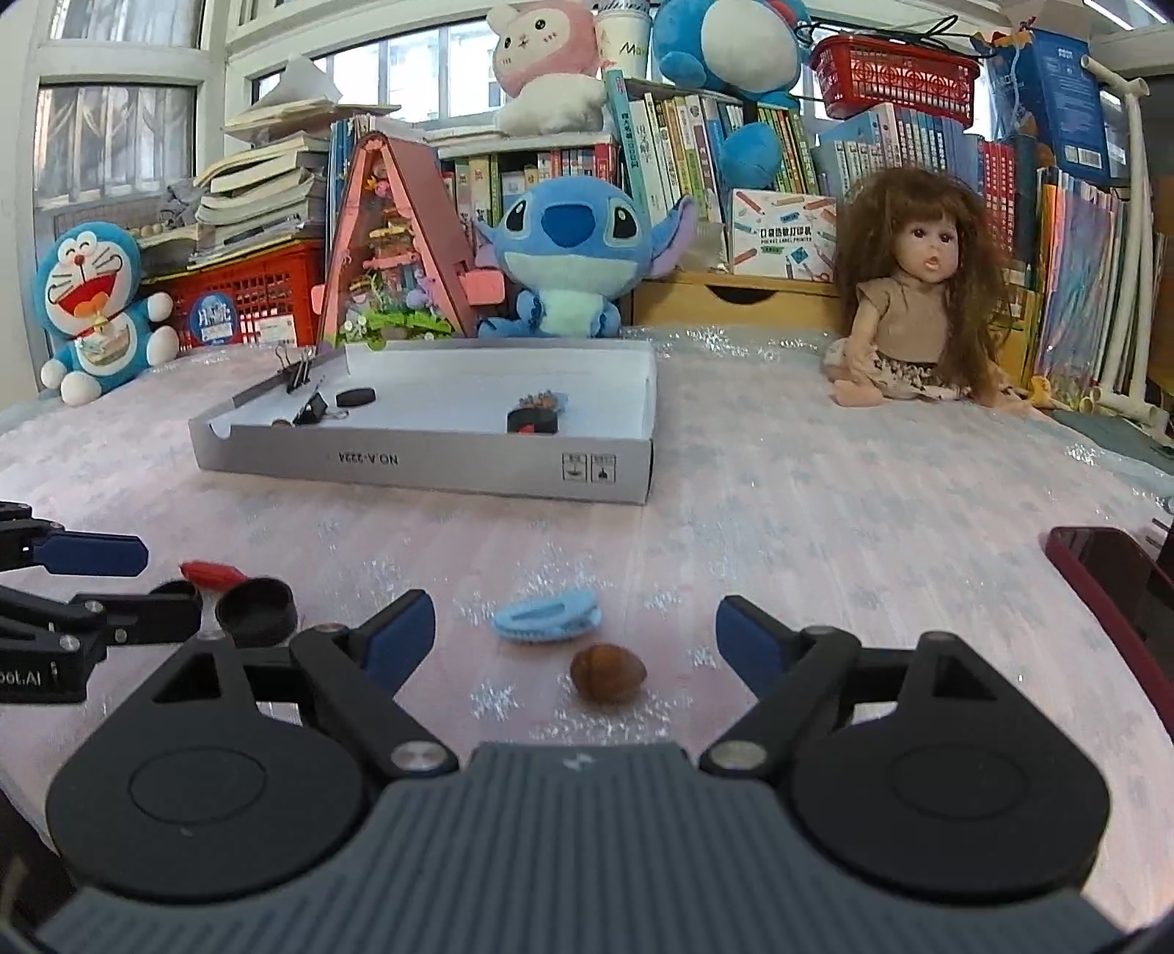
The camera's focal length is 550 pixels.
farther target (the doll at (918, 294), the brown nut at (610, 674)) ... doll
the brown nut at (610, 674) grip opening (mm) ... 24
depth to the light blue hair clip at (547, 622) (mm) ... 188
